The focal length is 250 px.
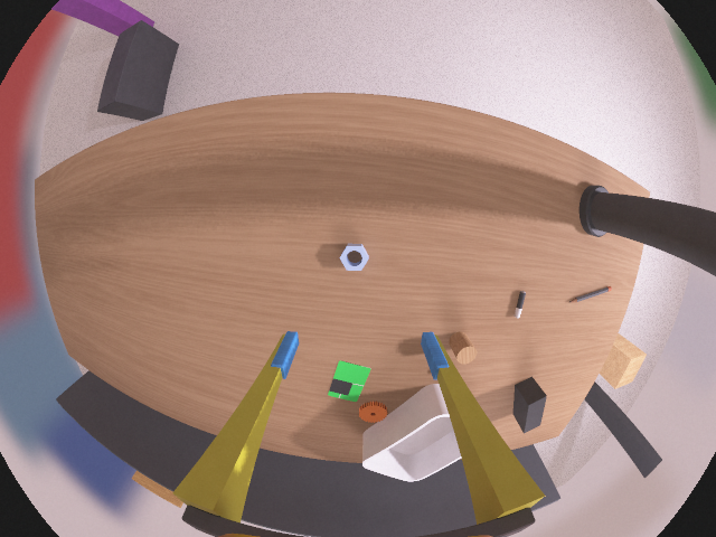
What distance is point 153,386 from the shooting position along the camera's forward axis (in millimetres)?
446

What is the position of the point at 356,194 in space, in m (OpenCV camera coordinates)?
(-0.002, -0.095, 0.310)

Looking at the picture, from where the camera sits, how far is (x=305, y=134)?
0.289 metres

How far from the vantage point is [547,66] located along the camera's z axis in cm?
89.5

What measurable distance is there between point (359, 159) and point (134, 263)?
45.8 centimetres

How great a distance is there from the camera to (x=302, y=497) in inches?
17.68

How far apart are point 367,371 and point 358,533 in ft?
1.537

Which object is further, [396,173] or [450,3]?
[450,3]

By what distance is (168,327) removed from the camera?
0.384 m

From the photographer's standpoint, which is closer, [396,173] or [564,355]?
[396,173]

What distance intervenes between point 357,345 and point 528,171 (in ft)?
1.214

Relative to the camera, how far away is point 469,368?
0.381m

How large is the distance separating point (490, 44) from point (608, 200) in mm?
1452

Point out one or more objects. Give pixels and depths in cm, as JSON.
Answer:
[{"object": "nut", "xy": [351, 264], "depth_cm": 32.5}, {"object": "pencil", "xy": [591, 294], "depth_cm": 32.7}, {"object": "cylinder", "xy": [462, 348], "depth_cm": 32.2}, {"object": "battery", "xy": [519, 304], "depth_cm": 33.6}, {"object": "gear", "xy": [373, 412], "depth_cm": 40.1}, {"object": "block", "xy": [528, 404], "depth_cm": 33.5}]

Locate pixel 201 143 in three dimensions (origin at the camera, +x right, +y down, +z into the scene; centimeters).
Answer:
(-23.4, -18.7, 29.2)

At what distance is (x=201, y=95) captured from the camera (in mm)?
1048

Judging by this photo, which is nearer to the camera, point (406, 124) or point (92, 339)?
point (406, 124)

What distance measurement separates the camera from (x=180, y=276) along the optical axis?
0.352 m
